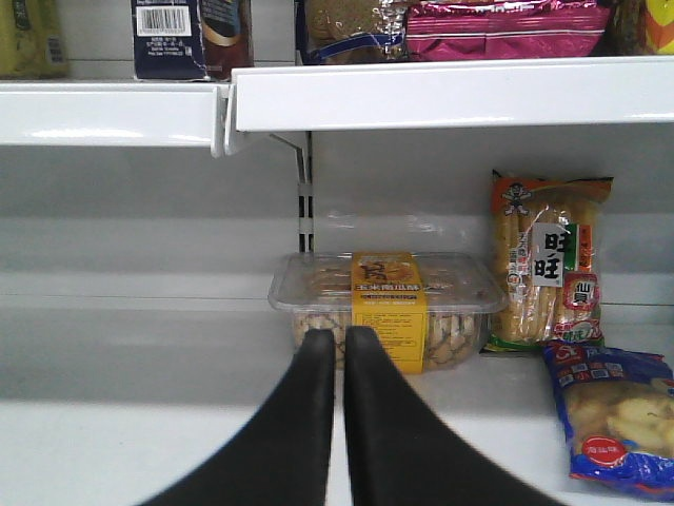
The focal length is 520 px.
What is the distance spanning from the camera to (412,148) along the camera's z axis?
2.031ft

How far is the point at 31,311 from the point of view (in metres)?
0.706

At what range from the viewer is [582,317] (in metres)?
0.573

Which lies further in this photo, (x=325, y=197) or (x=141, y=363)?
(x=325, y=197)

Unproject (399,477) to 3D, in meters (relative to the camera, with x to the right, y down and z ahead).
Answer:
(0.008, 0.029, 0.063)

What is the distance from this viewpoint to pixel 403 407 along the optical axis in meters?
0.082

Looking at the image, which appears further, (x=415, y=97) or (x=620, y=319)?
(x=620, y=319)

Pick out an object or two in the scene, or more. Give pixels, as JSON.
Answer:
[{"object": "clear snack tub", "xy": [384, 306]}]

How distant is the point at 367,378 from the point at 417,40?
0.949ft

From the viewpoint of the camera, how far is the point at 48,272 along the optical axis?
69.8 cm

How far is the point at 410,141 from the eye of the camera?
0.617m

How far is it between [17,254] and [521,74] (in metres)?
0.686

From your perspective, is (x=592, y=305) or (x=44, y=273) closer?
(x=592, y=305)

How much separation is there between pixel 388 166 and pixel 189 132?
0.389 meters

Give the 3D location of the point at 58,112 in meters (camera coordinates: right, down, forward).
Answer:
(-0.144, -0.065, 0.269)

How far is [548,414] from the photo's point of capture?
482mm

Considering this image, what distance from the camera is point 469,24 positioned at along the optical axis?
1.082ft

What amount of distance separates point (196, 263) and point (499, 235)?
38.3 centimetres
